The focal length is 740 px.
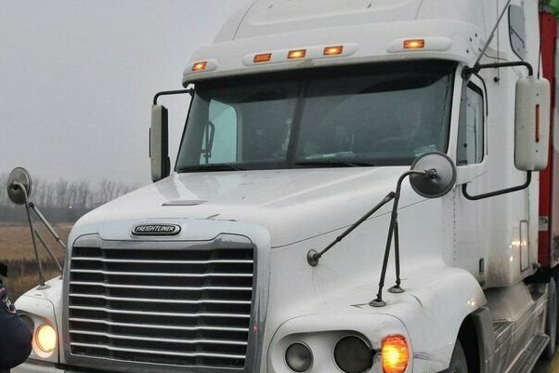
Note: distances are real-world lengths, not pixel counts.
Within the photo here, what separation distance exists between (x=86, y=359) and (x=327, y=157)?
1939 mm

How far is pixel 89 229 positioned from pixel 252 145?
1.51 m

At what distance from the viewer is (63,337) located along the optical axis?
378cm

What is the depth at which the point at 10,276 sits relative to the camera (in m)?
10.9

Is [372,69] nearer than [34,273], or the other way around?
[372,69]

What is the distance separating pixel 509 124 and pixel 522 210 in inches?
42.6

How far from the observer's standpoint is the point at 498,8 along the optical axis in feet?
20.2

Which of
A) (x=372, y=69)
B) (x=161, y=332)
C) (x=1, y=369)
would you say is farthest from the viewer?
(x=372, y=69)

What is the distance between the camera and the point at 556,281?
9.33 m

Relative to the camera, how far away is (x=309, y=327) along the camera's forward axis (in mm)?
3234

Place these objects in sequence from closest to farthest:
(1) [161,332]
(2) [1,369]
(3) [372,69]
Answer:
(2) [1,369], (1) [161,332], (3) [372,69]

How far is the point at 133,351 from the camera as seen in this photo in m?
3.53

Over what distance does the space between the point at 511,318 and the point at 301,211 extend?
2884 mm

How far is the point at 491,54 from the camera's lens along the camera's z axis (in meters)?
5.61

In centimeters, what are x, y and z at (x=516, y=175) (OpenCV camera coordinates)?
(192, -9, 604)

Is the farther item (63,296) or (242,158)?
(242,158)

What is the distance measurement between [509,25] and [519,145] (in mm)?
1897

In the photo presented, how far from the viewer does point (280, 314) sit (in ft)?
11.0

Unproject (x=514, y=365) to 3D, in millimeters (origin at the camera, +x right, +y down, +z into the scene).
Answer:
(1925, 1455, 5954)

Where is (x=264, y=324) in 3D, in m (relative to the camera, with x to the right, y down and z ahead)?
(-0.07, 0.62, 3.30)

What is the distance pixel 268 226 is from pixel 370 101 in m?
1.67

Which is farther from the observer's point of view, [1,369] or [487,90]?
[487,90]

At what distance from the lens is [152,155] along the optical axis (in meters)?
5.88
